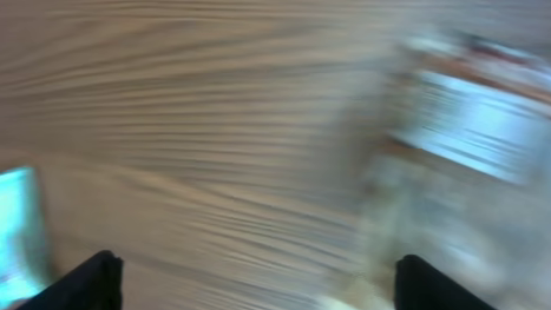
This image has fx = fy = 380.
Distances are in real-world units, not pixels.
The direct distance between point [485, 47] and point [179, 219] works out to 9.6 inches.
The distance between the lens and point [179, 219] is 12.0 inches.
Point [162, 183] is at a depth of 12.0 inches.
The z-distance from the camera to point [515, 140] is 8.7 inches.
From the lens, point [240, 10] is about 10.2 inches away.
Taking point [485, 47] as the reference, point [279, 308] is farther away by 2.9 inches.
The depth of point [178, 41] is 11.0 inches.
